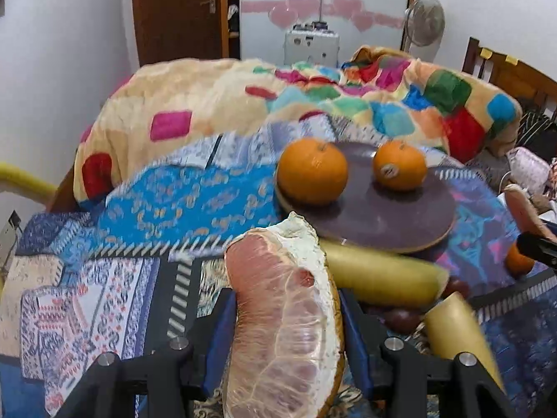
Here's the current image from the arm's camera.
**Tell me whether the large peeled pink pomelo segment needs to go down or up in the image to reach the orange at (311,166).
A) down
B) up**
B

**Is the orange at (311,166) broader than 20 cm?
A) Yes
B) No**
B

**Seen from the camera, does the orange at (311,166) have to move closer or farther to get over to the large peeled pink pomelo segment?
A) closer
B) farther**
A

